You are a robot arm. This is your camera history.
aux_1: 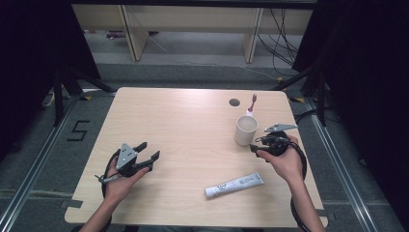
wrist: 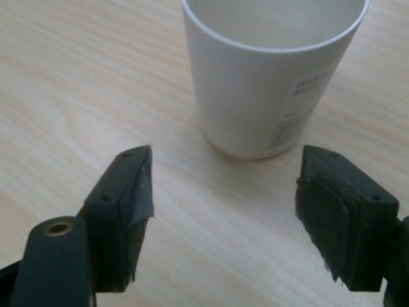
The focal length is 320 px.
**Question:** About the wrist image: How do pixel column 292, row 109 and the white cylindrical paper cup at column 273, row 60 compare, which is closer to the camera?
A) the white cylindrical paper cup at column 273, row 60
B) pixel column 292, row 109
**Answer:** A)

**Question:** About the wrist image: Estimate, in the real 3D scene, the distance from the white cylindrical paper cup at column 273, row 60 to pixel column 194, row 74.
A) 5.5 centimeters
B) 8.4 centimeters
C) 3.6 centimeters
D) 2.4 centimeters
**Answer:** A)

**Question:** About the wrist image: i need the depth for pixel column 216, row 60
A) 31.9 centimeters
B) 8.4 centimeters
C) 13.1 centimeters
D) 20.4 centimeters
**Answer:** C)

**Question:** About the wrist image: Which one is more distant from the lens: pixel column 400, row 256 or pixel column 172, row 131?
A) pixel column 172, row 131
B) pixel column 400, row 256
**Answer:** A)

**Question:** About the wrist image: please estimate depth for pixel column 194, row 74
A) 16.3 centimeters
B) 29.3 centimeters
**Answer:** A)

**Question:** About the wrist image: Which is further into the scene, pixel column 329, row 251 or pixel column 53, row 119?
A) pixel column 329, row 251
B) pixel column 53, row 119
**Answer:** B)

